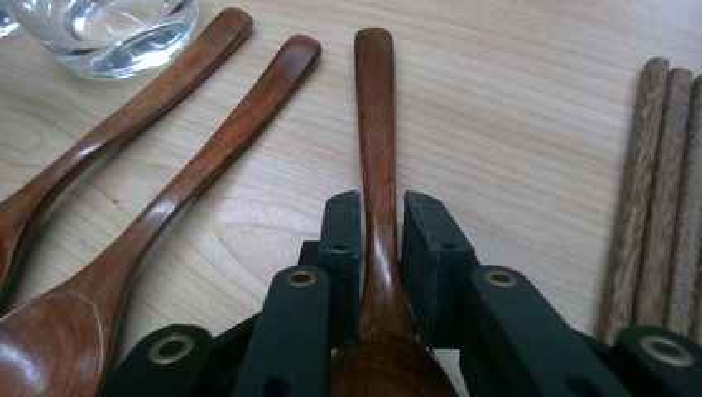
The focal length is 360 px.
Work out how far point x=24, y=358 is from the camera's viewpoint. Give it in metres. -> Approximately 0.093 metres.
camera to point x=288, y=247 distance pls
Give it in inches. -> Close to 4.5 inches.
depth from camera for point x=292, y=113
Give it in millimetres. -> 139 millimetres from the camera.
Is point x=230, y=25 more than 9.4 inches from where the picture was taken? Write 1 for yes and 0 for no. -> 0
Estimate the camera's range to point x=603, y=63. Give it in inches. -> Maybe 5.7 inches.
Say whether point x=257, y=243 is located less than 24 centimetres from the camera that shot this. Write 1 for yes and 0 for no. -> 1
